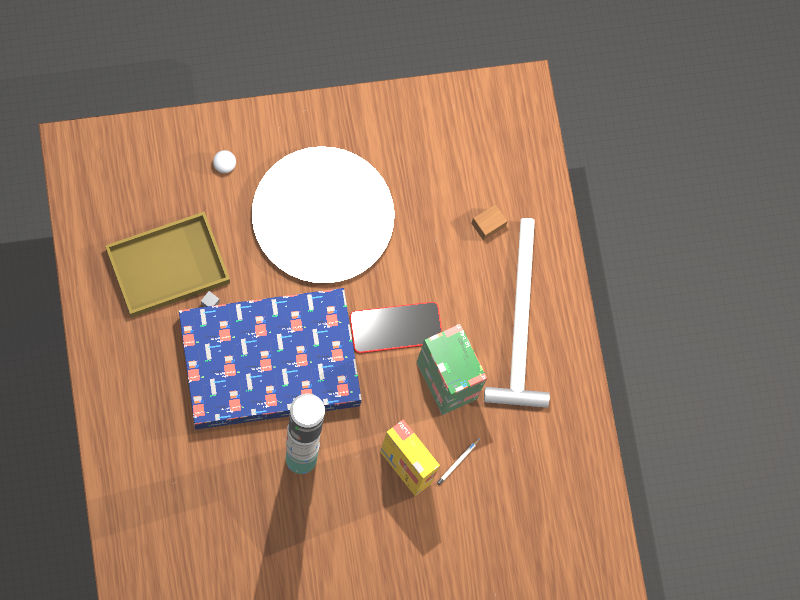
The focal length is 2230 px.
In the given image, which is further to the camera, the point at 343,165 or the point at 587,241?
the point at 587,241

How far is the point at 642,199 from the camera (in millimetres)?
4755

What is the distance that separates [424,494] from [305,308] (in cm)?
37.5

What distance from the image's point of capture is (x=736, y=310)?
4707mm

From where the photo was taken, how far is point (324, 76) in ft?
15.668

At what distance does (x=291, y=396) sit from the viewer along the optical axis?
376.7 cm

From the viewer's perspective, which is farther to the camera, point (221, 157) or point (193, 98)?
point (193, 98)

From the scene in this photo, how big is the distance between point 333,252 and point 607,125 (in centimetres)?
110.6

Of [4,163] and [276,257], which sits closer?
[276,257]

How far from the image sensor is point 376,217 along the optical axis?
3.898 meters

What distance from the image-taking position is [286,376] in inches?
148.62

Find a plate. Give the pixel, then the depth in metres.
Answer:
(323, 214), 3.900 metres

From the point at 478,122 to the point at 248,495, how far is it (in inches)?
30.78

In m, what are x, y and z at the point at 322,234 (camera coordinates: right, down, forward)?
(-0.135, -0.114, 3.891)

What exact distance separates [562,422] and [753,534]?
912mm

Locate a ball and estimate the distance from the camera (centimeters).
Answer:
[224, 161], 387.5 centimeters

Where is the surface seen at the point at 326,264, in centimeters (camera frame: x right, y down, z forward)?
(-12.7, -6.2, 387.2)

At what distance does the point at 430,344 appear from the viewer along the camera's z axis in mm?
3685

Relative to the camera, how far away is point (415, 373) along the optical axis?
3844 mm
